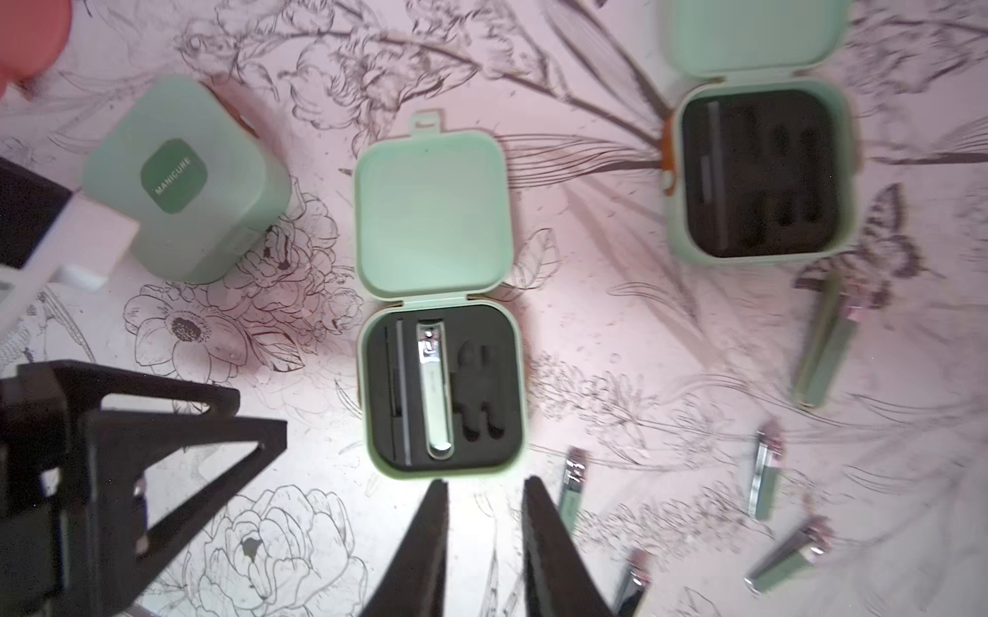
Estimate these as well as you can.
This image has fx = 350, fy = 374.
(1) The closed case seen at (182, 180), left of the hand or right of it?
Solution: Left
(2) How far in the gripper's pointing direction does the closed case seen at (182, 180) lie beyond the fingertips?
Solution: 17.6 cm
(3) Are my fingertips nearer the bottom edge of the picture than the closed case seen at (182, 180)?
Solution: Yes
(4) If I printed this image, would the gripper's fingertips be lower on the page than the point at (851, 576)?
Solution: No
